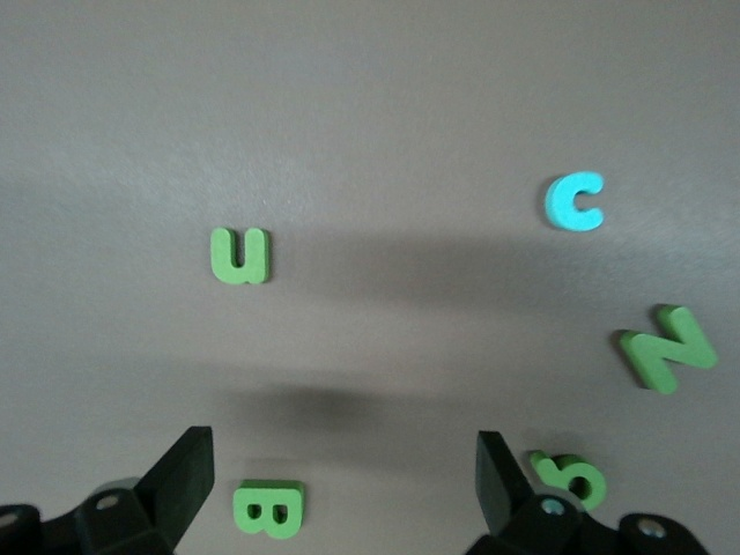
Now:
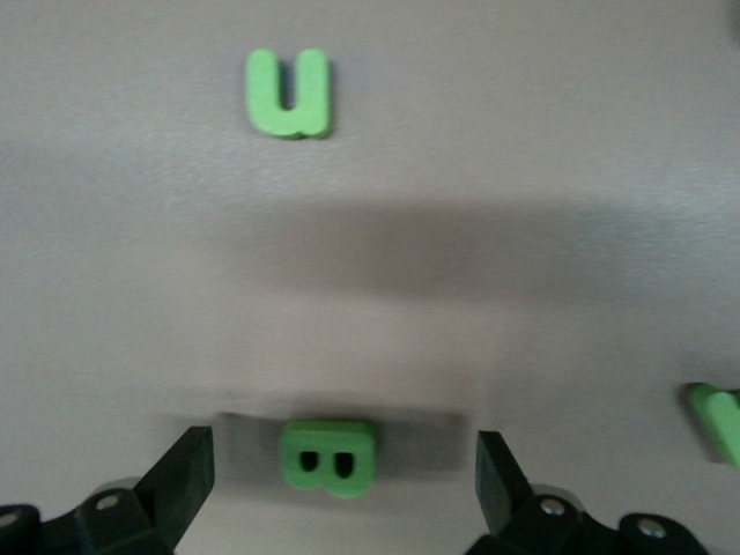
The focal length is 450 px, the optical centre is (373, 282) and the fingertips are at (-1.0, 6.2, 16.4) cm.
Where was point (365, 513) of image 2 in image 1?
[297, 550]
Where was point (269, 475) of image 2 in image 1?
[226, 522]
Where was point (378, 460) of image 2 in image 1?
[306, 510]
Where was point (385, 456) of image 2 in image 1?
[311, 506]
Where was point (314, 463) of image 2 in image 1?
[259, 513]
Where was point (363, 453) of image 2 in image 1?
[295, 505]
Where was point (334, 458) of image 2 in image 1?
[273, 509]
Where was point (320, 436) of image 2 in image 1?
[263, 492]
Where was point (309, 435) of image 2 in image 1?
[254, 491]
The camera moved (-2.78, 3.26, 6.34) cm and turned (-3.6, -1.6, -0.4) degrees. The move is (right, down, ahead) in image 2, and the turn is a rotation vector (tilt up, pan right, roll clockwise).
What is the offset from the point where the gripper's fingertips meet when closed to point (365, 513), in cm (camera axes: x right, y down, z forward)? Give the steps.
Match in image 1: (297, 550)
Lens distortion: small
Without the rotation = (297, 550) rotated by (3.6, 1.6, 0.4) degrees = (311, 512)
Disparity in x = 311 − 365 = -54 px
Pixels from centre = 311 − 373 = -62 px
Depth = (focal length × move right − pixels from centre × move ahead) / disparity = (450 × (-2.78) − (-62) × 6.34) / (-54) = (-1251 − (-393.08)) / (-54) = -857.92 / (-54) = 15.9 cm
Right of the camera = (x − centre x) × depth / focal length = (365 − 373) × 15.9 / 450 = -0.3 cm
Down from the camera = (y − centre y) × depth / focal length = (513 − 282) × 15.9 / 450 = 8.2 cm
Offset = (right, down, depth) − fingertips = (-0.3, 8.2, 15.9) − (-1.0, 6.2, 16.4) = (0.7, 2.0, -0.5) cm
Between the fingers? no
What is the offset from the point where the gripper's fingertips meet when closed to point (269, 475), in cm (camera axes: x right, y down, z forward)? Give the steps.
Match in image 1: (226, 522)
Lens distortion: small
Without the rotation = (226, 522) rotated by (3.6, 1.6, 0.4) degrees = (243, 484)
Disparity in x = 243 − 269 = -26 px
Pixels from centre = 243 − 373 = -130 px
Depth = (focal length × move right − pixels from centre × move ahead) / disparity = (450 × (-2.78) − (-130) × 6.34) / (-26) = (-1251 − (-824.2)) / (-26) = -426.8 / (-26) = 16.4 cm
Right of the camera = (x − centre x) × depth / focal length = (269 − 373) × 16.4 / 450 = -3.8 cm
Down from the camera = (y − centre y) × depth / focal length = (475 − 282) × 16.4 / 450 = 7.0 cm
Offset = (right, down, depth) − fingertips = (-3.8, 7.0, 16.4) − (-1.0, 6.2, 16.4) = (-2.8, 0.8, 0.0) cm
Between the fingers? maybe
